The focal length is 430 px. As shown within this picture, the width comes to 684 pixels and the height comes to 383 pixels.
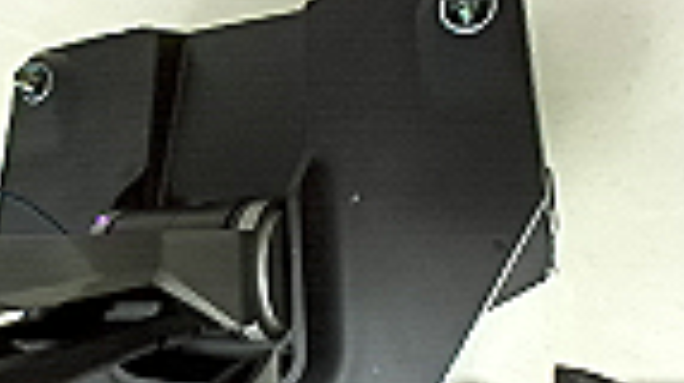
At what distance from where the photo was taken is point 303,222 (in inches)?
15.90

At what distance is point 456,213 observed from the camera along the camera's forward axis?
39.0 cm

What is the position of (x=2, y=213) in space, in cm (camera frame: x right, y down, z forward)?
(-42.2, 2.7, 54.4)

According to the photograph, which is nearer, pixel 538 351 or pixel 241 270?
pixel 241 270

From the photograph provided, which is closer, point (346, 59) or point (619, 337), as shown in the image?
point (346, 59)

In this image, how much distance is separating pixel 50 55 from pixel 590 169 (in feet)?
2.47

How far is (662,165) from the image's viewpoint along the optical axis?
59.8 centimetres

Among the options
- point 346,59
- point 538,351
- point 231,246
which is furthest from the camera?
point 538,351

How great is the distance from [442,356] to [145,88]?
436mm

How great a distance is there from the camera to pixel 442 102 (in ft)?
1.35

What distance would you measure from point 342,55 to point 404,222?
0.18m

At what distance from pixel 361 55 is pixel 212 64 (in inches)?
8.26

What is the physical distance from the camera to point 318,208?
0.41m

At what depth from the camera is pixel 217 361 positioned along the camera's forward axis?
413 millimetres

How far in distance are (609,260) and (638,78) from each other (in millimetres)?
265

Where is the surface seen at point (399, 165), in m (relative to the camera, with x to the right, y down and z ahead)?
(0.055, -0.025, 0.410)

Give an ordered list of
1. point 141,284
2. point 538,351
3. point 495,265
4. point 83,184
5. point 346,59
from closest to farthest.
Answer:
point 141,284
point 495,265
point 346,59
point 83,184
point 538,351

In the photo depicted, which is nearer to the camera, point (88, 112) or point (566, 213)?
point (88, 112)

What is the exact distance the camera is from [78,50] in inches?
21.82

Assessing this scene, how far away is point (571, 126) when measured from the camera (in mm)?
629

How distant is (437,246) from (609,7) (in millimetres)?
506

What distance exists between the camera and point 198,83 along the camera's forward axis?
21.29 inches

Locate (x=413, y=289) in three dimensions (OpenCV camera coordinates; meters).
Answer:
(0.063, 0.087, 0.382)
